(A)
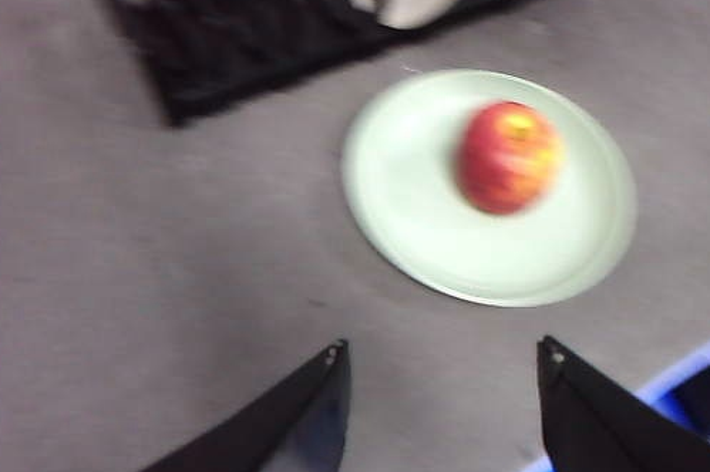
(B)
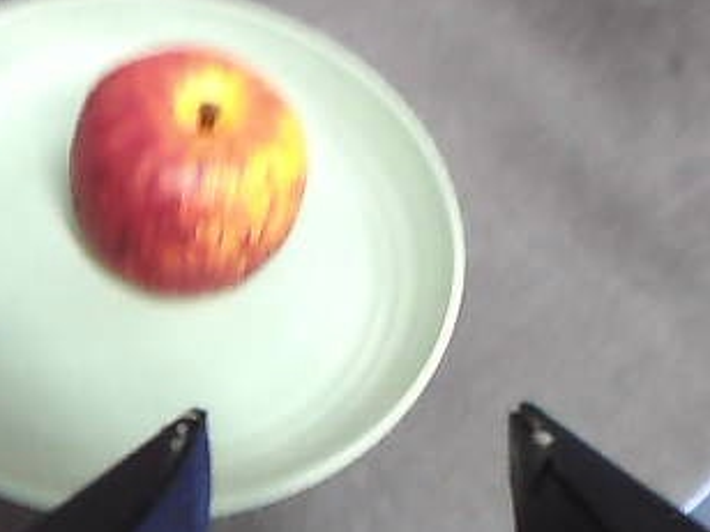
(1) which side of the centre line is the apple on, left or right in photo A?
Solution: right
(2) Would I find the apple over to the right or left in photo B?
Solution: left
